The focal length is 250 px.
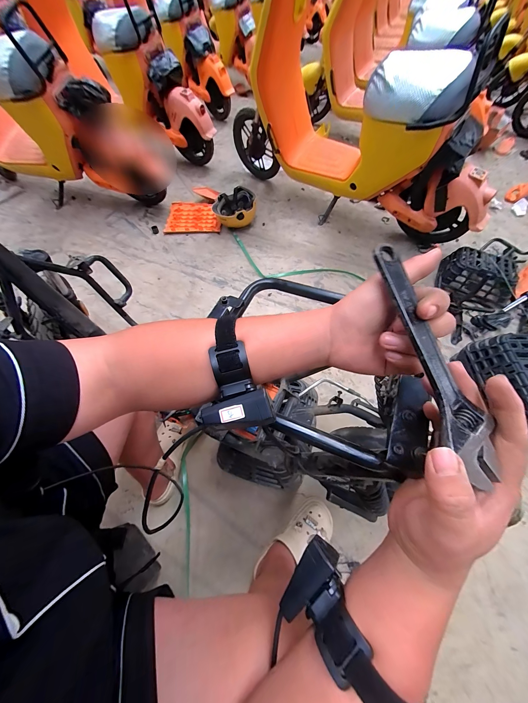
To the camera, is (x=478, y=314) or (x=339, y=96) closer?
(x=478, y=314)

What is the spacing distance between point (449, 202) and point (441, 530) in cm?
141.4

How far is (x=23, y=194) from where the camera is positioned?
1.47 m

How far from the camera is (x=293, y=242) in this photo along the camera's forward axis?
1414mm

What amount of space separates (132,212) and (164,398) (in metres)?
1.75

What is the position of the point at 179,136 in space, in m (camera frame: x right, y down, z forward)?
(-0.539, -1.370, 1.575)

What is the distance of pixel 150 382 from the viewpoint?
251mm

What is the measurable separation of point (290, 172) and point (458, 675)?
209.7 centimetres

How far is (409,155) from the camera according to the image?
104.8 centimetres

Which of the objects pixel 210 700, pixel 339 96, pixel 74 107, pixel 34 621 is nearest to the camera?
pixel 34 621

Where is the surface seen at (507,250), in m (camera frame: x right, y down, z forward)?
(1.320, -0.549, 1.337)

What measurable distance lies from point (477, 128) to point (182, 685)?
1713mm

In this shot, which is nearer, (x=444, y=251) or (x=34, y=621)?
(x=34, y=621)

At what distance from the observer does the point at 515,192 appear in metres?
1.64

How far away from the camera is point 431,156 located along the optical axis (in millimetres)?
1012

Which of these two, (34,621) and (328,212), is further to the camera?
(328,212)

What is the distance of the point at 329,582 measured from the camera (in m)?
0.23

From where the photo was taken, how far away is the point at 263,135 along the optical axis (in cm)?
148.2

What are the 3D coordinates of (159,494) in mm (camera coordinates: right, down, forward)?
(-304, 418, 721)

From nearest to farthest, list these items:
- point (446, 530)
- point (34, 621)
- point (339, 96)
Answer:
1. point (446, 530)
2. point (34, 621)
3. point (339, 96)

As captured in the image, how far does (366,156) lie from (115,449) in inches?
60.07

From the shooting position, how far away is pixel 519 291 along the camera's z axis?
1.23m

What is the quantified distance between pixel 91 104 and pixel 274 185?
3.606 ft
